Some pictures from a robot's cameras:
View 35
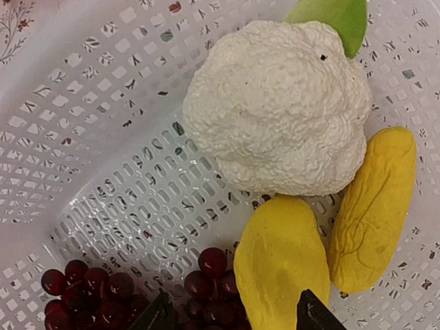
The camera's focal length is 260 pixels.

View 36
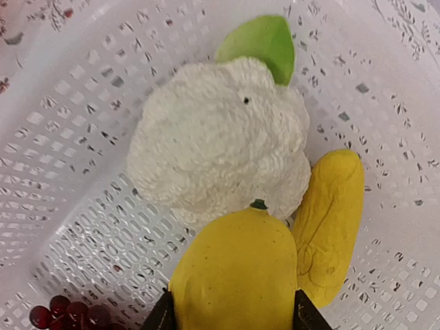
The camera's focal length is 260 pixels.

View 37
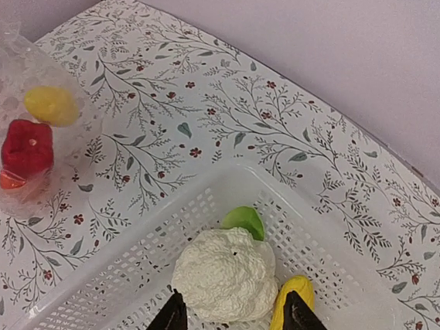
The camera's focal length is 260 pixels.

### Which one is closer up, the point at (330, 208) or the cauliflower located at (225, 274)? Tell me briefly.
Looks like the cauliflower located at (225, 274).

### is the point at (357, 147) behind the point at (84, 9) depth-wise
no

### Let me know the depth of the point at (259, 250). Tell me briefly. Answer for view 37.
It's about 27.1 cm away.

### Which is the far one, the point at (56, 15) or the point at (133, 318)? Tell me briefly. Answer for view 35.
The point at (56, 15) is the more distant one.

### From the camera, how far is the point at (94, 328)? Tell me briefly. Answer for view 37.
Approximately 25.5 cm.

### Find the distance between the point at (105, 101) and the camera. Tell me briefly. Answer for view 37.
Maybe 43.9 cm.

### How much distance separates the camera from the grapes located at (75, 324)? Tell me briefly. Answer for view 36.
Roughly 15.6 cm from the viewpoint.

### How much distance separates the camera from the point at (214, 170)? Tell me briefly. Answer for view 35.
It's about 18.9 cm away.

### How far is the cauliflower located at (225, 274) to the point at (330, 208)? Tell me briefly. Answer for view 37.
Around 19.5 cm, point to point.

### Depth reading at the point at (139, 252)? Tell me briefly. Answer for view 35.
Maybe 18.7 cm.

